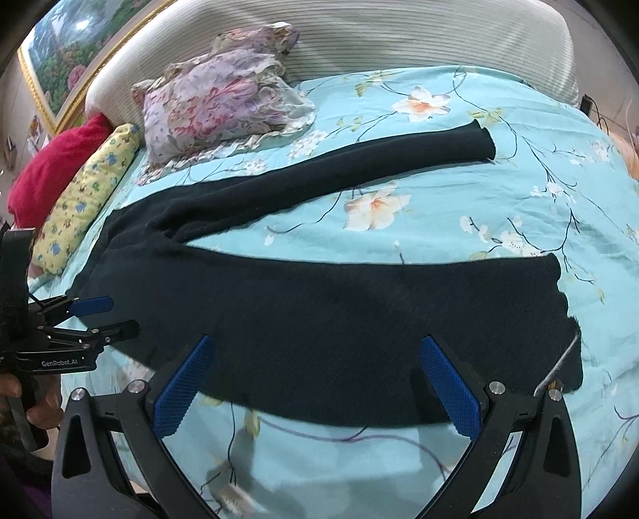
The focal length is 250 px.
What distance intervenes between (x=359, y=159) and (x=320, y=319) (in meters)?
0.172

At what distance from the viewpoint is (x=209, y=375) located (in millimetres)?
170

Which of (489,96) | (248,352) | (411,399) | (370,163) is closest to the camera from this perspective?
(411,399)

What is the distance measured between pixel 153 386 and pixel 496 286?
0.195 metres

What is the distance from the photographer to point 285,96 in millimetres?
370

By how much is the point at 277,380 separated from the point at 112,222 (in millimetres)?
461

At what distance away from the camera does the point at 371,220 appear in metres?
0.219

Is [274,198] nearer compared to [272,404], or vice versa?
[272,404]

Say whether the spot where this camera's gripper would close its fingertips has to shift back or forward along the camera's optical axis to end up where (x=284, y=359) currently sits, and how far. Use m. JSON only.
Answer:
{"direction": "forward", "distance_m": 0.032}

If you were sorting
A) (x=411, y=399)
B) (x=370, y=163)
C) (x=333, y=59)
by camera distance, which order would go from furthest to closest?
(x=333, y=59)
(x=370, y=163)
(x=411, y=399)

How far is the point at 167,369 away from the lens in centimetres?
7.5

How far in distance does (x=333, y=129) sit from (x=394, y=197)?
19.8 centimetres

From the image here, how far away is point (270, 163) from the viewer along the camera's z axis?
0.356m

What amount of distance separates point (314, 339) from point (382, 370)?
0.051m

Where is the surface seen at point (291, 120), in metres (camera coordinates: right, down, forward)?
(-0.047, -0.256, 0.387)

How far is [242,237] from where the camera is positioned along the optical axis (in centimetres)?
26.6

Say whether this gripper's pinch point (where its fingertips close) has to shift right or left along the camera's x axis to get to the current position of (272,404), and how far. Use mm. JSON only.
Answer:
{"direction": "left", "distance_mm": 32}

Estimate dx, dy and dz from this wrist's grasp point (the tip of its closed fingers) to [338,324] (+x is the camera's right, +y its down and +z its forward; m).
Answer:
(0.013, 0.005, 0.034)

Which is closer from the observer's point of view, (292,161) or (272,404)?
(272,404)

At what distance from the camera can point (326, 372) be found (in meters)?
0.147

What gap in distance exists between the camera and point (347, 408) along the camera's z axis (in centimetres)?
13.0

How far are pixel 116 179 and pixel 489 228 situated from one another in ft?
2.785

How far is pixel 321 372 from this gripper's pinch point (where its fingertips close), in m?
0.039

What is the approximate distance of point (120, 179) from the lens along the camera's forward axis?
535mm

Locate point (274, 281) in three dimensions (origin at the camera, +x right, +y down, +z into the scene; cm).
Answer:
(-3.6, 1.6, 20.5)

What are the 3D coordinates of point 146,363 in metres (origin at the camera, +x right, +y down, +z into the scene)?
(-0.179, 0.105, 0.195)

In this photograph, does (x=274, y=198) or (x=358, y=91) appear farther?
(x=358, y=91)
